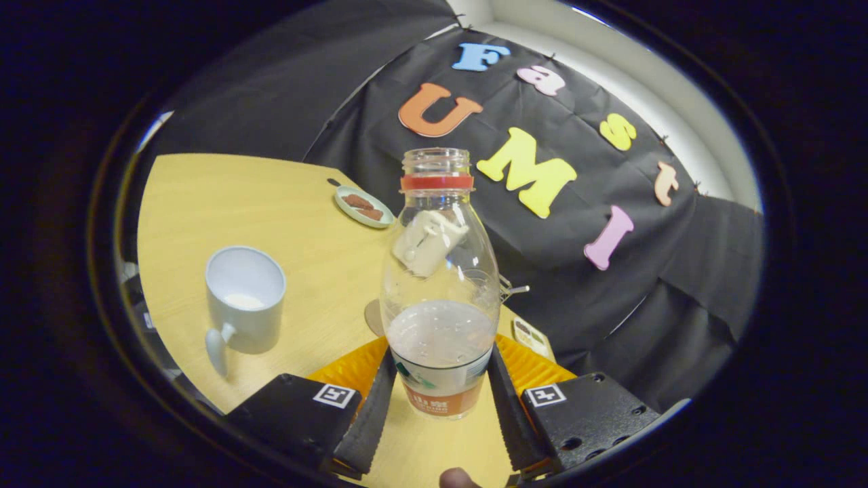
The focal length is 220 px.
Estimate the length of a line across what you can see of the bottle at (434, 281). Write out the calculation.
Actual span ≈ 5.4 cm
Edges: (383, 276), (498, 288)
Span in the image = √((498 - 383)² + (288 - 276)²) = 116 px
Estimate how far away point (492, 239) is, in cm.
78.6
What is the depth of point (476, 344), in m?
0.10
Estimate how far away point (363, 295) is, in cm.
35.1
